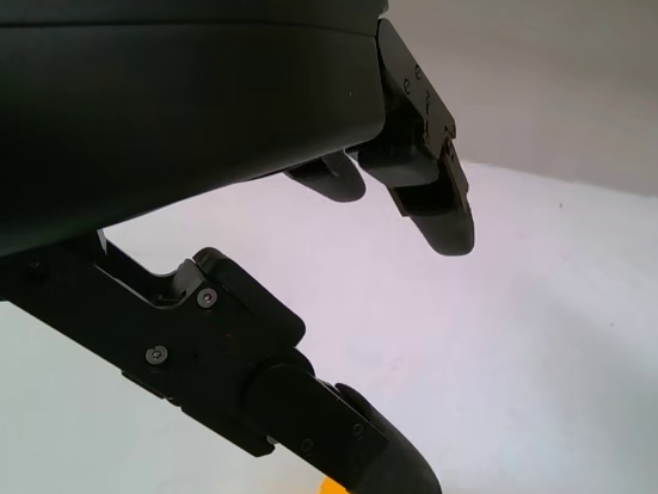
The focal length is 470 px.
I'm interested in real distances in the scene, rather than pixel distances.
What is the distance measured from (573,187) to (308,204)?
36.6cm

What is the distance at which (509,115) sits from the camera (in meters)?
0.537

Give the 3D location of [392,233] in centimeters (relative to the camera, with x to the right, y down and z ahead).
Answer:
(6.0, -1.3, 43.9)

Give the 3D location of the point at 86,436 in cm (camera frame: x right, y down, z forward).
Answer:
(-12.3, 9.6, 24.3)

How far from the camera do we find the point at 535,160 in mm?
573

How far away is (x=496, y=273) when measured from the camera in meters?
0.415

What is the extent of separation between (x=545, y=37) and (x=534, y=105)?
0.076 metres

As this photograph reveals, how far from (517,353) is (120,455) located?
26.2 cm

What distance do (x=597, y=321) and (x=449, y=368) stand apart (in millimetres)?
156

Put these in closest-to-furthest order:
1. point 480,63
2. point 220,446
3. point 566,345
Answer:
point 220,446 → point 566,345 → point 480,63

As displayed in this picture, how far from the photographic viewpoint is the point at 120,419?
253 millimetres

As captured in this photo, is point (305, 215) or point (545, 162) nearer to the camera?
point (305, 215)

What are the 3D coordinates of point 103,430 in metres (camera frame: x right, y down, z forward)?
(-0.117, 0.095, 0.247)

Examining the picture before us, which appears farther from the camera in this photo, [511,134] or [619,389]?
[511,134]

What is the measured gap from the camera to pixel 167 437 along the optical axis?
0.249 metres

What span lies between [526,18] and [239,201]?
34.6cm

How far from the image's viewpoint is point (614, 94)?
51.1 cm

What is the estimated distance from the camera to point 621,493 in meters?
0.258

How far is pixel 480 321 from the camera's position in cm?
36.0

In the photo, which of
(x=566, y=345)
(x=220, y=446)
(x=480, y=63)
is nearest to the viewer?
(x=220, y=446)

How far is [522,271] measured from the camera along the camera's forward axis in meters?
0.424

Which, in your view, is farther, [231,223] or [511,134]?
[511,134]

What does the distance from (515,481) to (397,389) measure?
0.268ft
